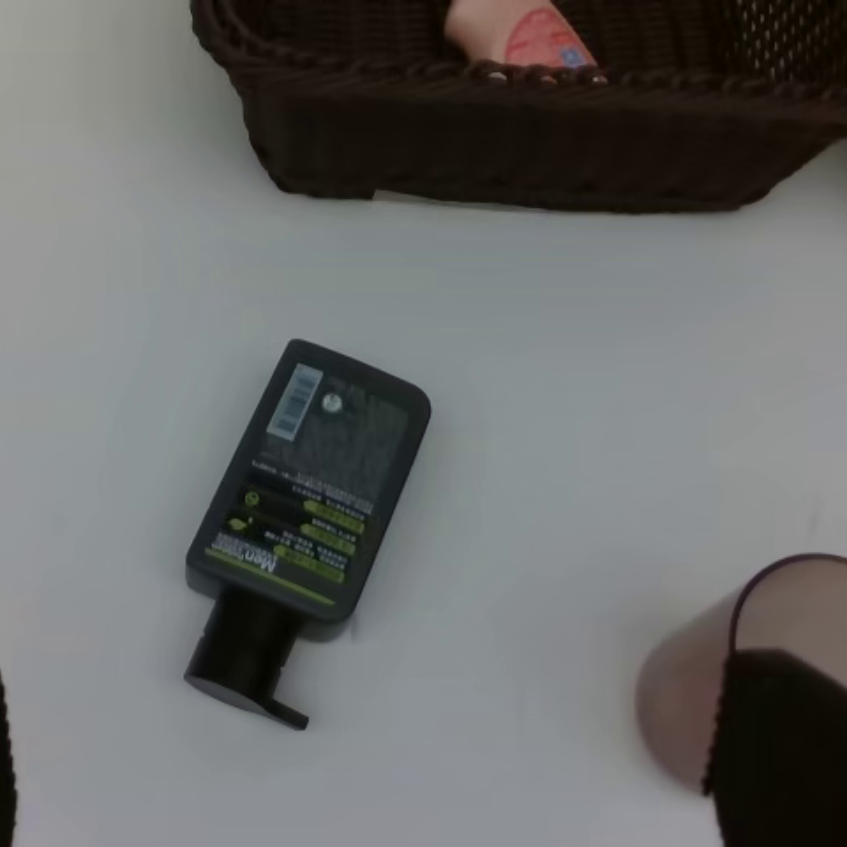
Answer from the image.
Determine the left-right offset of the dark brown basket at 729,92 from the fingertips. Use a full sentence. The arm's lateral step to align the jaws with the dark brown basket at 729,92 is 0.149 m to the right.
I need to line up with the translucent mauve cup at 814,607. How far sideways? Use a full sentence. To line the gripper up with the translucent mauve cup at 814,607, it needs to move 0.158 m to the right.
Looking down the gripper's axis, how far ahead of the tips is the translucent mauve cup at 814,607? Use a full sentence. Measured along the approach axis, the fingertips are short of the translucent mauve cup at 814,607 by 0.203 m.
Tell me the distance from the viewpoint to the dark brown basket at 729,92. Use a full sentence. In this image, the depth of the dark brown basket at 729,92 is roughly 0.409 m.
